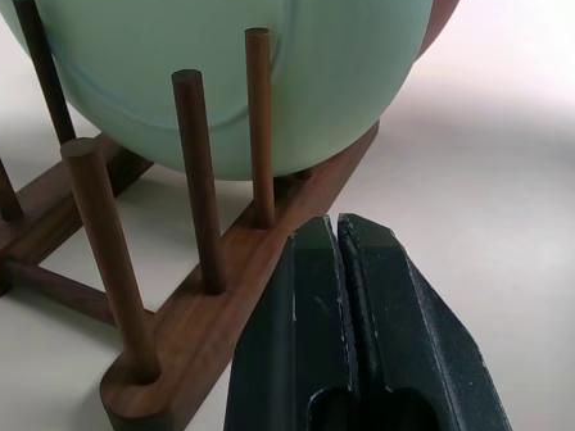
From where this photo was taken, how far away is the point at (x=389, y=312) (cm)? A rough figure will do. About 7 centimeters.
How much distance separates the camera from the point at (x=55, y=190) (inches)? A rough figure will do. Close to 9 inches.
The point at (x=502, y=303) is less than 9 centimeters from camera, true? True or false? false
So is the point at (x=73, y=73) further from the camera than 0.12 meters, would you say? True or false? true
